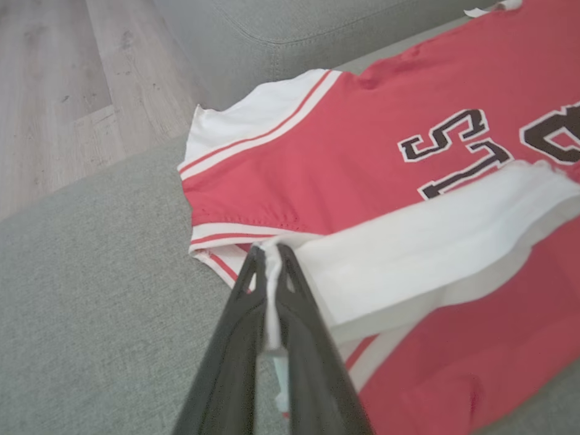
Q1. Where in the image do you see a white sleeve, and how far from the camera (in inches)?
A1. (x=432, y=244), 4.8 in

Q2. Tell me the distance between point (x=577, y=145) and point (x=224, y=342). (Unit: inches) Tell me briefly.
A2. The distance is about 9.5 in.

